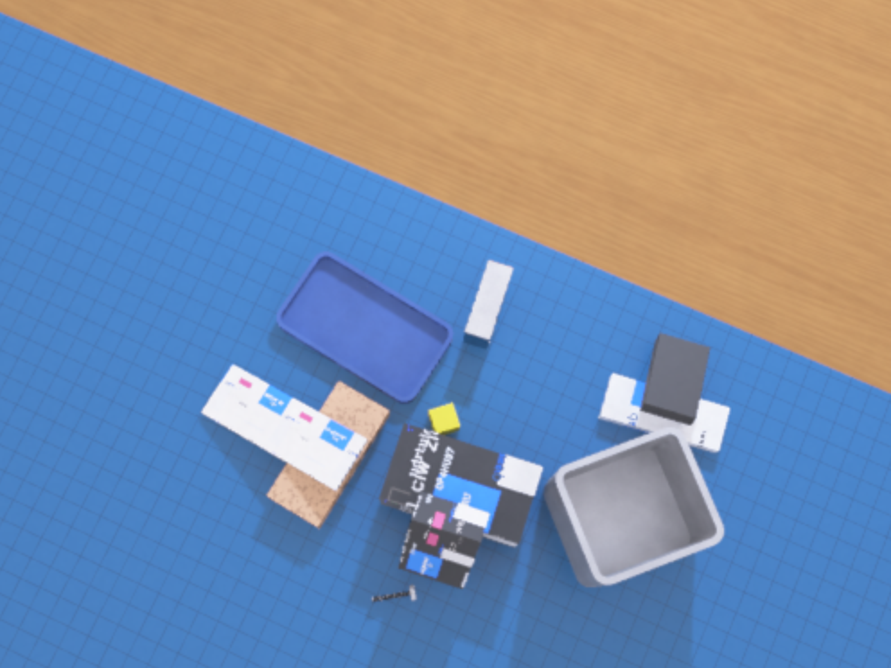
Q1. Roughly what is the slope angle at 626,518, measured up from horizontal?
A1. 0°

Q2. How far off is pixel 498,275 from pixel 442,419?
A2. 148 mm

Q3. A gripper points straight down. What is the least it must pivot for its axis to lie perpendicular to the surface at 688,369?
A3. 15°

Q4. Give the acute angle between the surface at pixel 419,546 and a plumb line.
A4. 27°

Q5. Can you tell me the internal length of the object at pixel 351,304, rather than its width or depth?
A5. 150 mm

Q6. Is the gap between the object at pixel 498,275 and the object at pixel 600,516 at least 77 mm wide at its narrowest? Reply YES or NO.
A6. YES

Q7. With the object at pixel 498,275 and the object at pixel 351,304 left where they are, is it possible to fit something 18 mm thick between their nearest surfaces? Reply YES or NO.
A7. NO

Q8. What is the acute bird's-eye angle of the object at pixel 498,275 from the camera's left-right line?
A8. 72°

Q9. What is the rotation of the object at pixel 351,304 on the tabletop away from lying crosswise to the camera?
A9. 32°

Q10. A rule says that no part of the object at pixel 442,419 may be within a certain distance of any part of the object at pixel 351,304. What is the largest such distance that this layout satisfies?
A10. 20 mm

